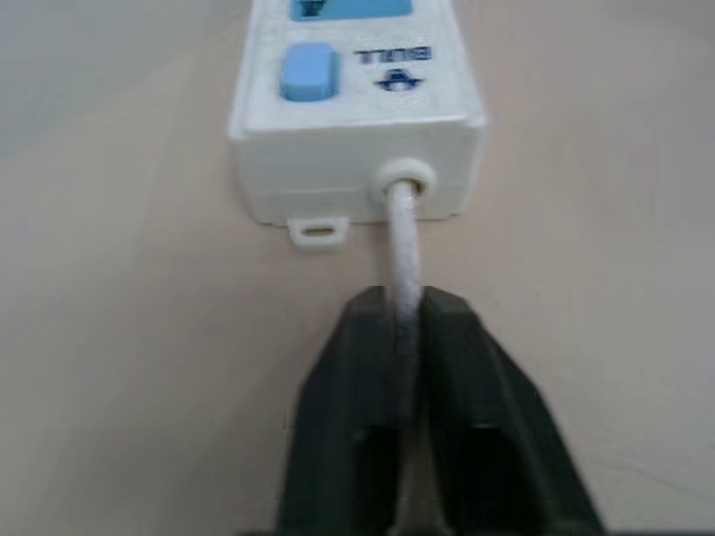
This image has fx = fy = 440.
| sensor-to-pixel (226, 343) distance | 0.102 metres |
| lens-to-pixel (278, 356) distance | 0.099 metres |
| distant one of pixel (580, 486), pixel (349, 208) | Pixel (349, 208) |
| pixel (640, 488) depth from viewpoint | 0.085 metres |
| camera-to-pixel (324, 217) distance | 0.116 metres |
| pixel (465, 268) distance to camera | 0.110 metres |
